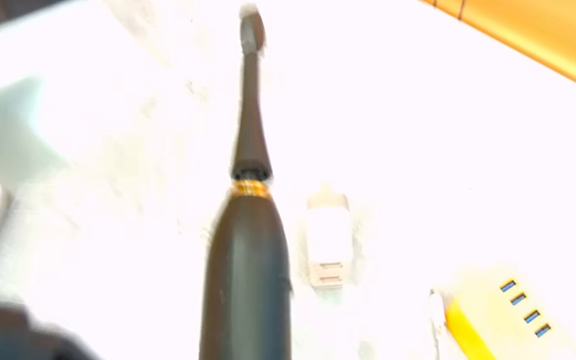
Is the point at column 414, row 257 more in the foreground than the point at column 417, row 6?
Yes

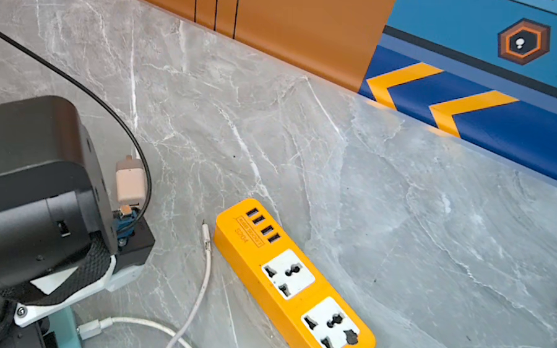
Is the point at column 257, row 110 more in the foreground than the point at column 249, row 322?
No

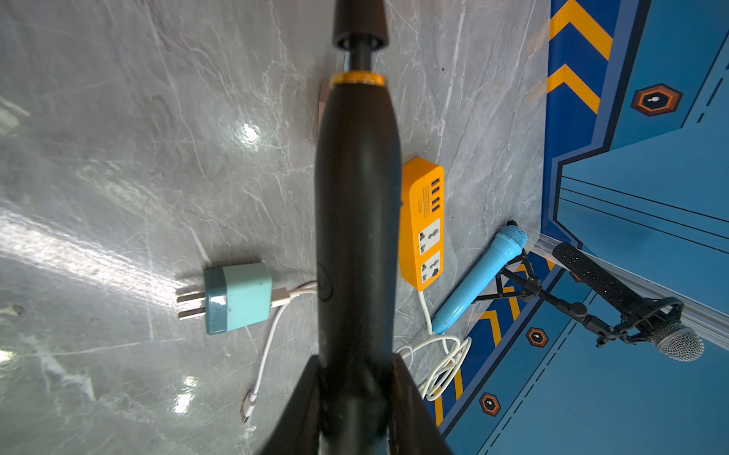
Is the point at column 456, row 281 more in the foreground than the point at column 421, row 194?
No

